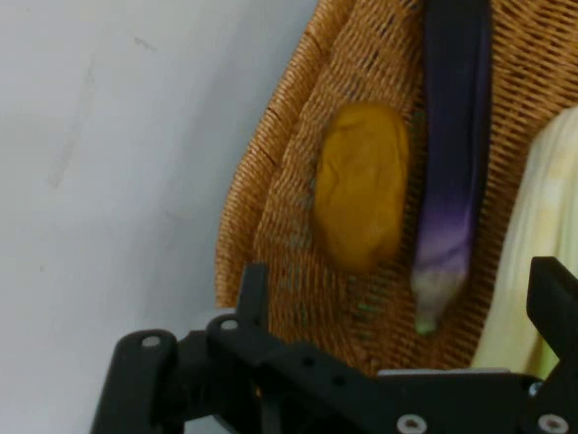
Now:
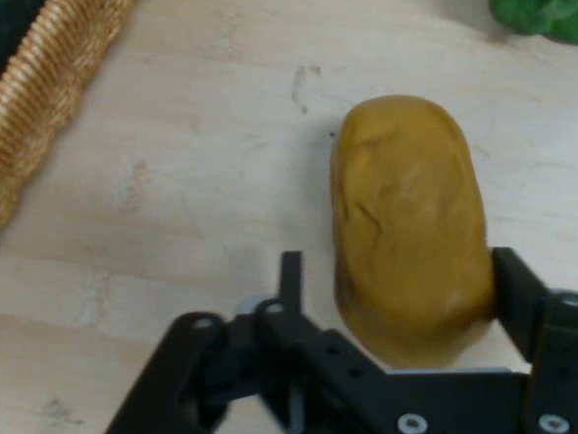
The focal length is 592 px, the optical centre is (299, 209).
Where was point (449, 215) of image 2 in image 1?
moved
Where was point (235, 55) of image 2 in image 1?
out of view
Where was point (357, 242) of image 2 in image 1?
moved
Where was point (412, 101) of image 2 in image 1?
moved
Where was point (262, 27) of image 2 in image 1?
out of view
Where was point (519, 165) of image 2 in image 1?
out of view
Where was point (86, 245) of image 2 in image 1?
out of view
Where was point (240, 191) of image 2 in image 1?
out of view
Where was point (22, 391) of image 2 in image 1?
out of view
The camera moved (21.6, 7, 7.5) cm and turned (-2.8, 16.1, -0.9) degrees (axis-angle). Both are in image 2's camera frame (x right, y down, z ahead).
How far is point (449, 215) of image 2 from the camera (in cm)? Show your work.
In image 1: it moved, so can't triangulate
Estimated depth ≈ 18.0 cm
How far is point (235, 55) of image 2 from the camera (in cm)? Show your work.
In image 1: out of view, so can't triangulate
Estimated depth ≈ 25.7 cm
